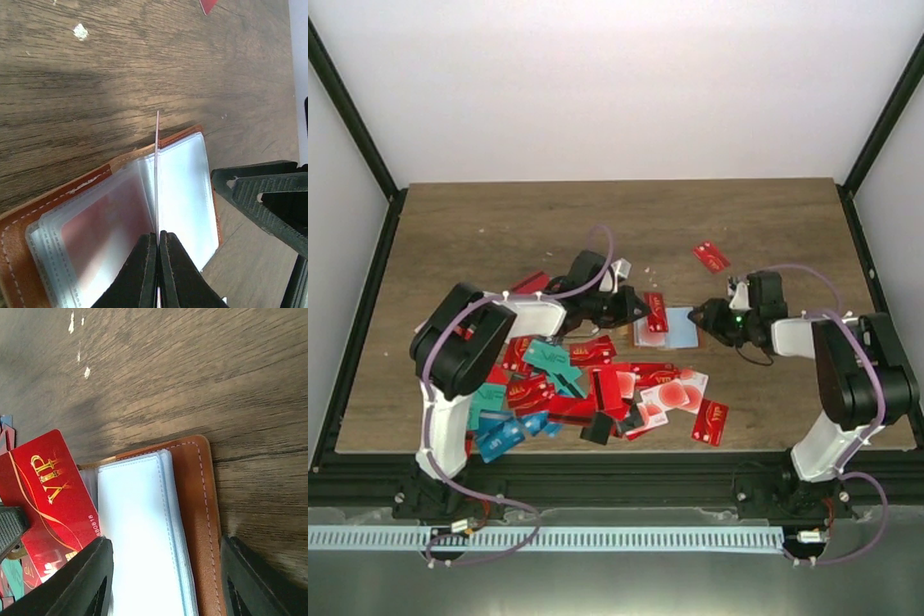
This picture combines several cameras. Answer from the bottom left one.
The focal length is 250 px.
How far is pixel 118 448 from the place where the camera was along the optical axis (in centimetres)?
14.8

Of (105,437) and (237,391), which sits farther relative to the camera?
(105,437)

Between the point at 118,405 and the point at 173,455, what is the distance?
0.185 feet

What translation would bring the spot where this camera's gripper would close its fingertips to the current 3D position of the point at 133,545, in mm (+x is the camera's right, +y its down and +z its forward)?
(-15, 7, 29)

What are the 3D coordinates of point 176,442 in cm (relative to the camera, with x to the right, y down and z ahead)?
(1.0, -0.9, 11.1)

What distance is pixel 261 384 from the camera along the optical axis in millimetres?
85

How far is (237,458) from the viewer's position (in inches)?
3.66

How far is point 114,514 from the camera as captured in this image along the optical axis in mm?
135

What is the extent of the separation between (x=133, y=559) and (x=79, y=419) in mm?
107

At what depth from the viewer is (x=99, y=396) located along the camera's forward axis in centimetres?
16.1

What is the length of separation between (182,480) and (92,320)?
0.126 meters

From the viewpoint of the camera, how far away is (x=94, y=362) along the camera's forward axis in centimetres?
16.4

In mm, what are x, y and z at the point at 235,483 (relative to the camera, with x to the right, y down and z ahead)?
(31, 8, 94)

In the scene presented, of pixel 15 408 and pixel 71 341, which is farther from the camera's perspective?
pixel 15 408

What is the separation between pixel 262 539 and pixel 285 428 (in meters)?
0.039

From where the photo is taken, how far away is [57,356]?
0.676 feet

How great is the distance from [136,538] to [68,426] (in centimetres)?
11.4

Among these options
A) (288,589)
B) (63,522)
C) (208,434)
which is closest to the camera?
(288,589)

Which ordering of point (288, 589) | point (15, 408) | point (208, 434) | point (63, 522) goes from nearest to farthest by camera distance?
1. point (288, 589)
2. point (208, 434)
3. point (63, 522)
4. point (15, 408)

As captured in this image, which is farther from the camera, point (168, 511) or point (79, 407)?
point (79, 407)

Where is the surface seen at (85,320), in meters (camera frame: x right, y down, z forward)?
(-0.047, -0.096, 0.170)

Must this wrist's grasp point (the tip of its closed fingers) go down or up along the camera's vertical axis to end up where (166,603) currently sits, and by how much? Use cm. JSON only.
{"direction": "down", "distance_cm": 2.8}

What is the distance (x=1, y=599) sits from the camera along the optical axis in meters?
0.392

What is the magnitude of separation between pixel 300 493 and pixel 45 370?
226 millimetres

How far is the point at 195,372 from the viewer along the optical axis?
0.105m

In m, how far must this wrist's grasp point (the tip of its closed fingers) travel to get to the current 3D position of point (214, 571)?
0.021

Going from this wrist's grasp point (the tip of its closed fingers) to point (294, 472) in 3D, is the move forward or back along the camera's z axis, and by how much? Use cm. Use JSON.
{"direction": "back", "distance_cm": 1.7}
